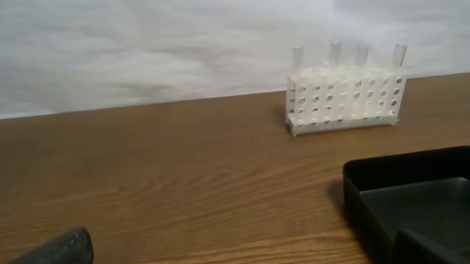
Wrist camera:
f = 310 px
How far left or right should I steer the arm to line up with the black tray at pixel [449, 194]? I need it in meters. 0.23 m right
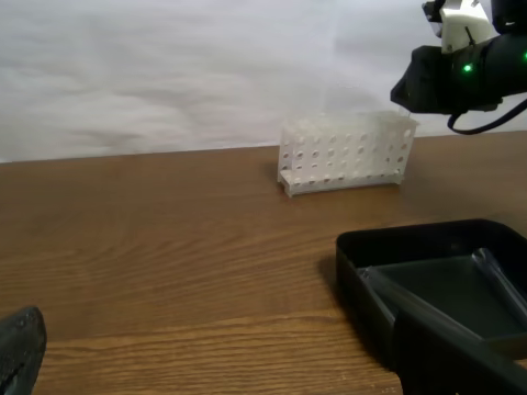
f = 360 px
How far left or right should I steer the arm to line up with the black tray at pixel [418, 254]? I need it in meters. 0.20 m right
